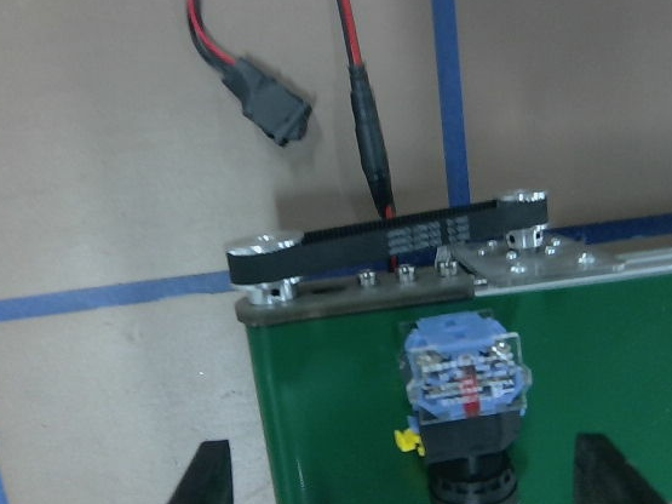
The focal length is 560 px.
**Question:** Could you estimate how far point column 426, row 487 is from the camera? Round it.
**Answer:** Approximately 8 in.

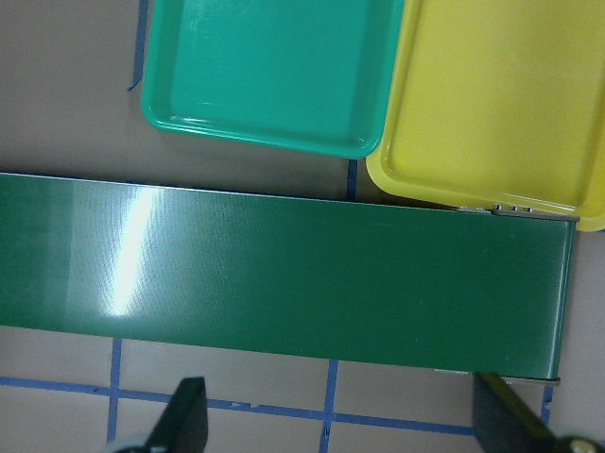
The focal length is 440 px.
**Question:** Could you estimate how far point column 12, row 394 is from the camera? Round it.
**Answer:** Approximately 20 in.

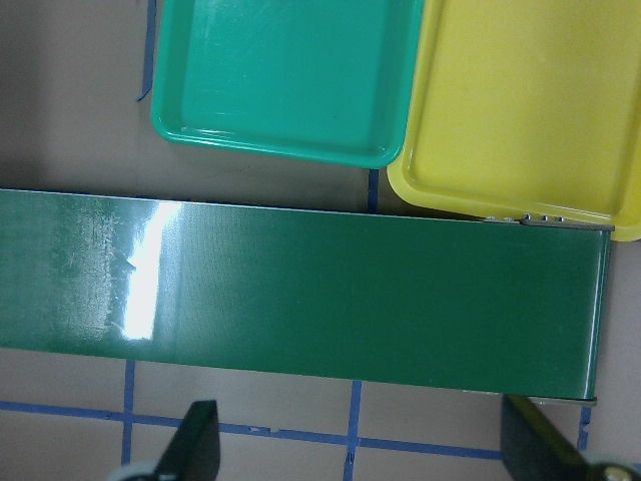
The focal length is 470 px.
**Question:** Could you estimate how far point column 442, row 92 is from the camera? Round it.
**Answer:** Approximately 18 in.

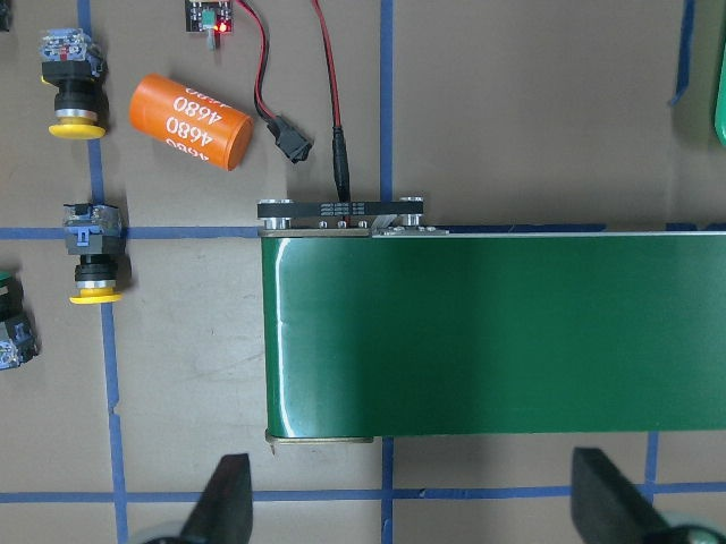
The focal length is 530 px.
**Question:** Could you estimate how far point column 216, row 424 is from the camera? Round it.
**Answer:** Approximately 18 in.

